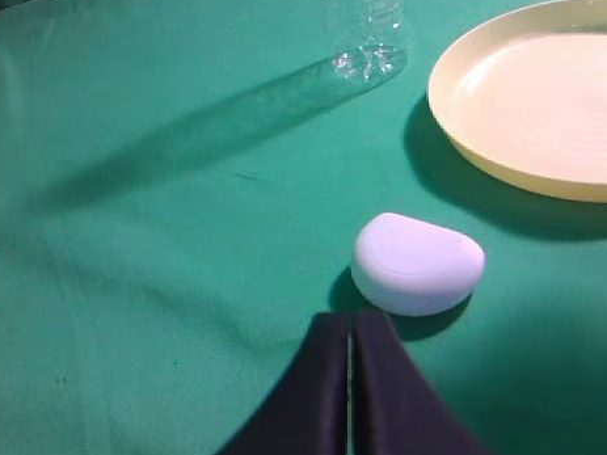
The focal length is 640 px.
Q: Going by depth from the camera, is the surface at (439, 270) the nearer one relative to the plate at (597, 95)?
A: yes
Q: How far is the surface at (222, 245) from where the picture was taken? [metres]
A: around 0.354 m
Q: Depth estimate for the surface at (59, 247), please. [metres]
A: around 0.395 m
Q: please estimate depth for the surface at (563, 181)
[metres]
A: around 0.297 m
Q: Is the surface at (130, 293) nearer than 0.2 m to the camera or not?
A: no
Q: What's the depth to the surface at (552, 391)? [metres]
A: around 0.245 m
Q: the surface at (39, 46) further than 0.3 m from cam
A: yes
Q: Measure the surface at (222, 245) to the plate at (597, 95), straight line. [metres]
A: around 0.225 m
